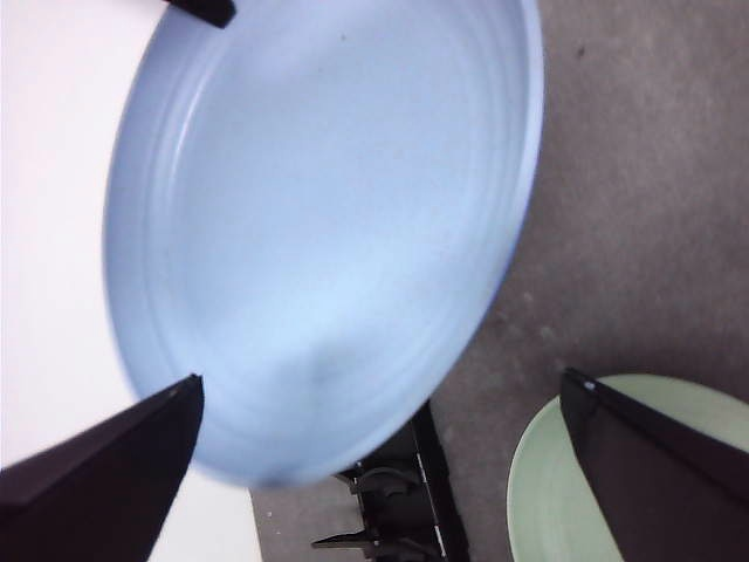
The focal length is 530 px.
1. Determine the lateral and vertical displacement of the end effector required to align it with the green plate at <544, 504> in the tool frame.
To center the green plate at <544, 504> on the tool axis, the gripper moves 10.4 centimetres to the right and 18.4 centimetres down.
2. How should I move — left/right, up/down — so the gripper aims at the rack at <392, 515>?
0.8 centimetres to the right and 28.0 centimetres down should do it.
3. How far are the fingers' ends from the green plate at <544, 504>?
My estimate: 26.5 centimetres.
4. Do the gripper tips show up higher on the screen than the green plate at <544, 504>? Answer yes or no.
Yes.
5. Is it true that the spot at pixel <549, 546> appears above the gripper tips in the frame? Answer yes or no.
No.
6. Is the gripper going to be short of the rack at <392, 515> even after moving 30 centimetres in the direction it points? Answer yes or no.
No
